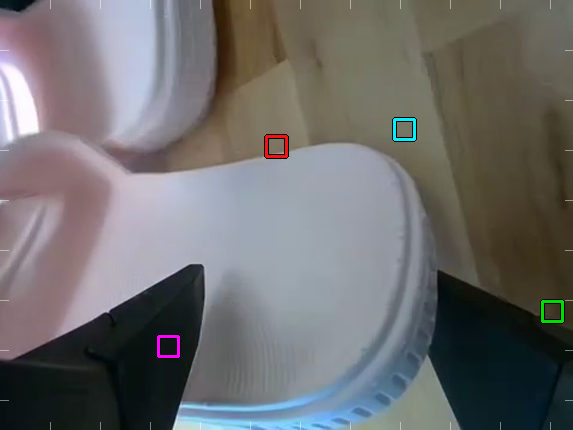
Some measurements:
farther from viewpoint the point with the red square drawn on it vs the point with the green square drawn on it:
The point with the red square drawn on it.
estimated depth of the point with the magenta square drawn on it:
0.078 m.
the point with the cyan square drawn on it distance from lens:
0.114 m.
